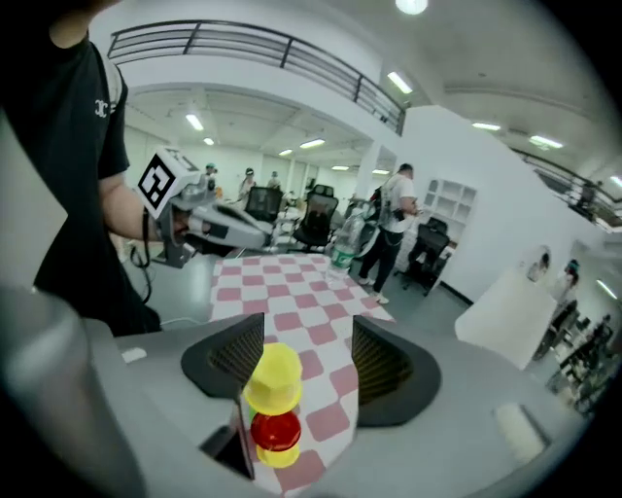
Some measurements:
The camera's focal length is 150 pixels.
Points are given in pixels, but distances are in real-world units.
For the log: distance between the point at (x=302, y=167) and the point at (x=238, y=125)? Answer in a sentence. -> As the crow flies, the point at (x=302, y=167) to the point at (x=238, y=125) is 2.59m.
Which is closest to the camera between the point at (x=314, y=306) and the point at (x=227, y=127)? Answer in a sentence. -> Of the point at (x=314, y=306) and the point at (x=227, y=127), the camera is closer to the point at (x=314, y=306).
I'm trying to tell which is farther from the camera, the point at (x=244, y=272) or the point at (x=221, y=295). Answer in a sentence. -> Of the point at (x=244, y=272) and the point at (x=221, y=295), the more remote from the camera is the point at (x=244, y=272).
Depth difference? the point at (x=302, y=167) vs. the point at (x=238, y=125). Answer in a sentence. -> Compared with the point at (x=238, y=125), the point at (x=302, y=167) is farther from the lens by 1.96m.
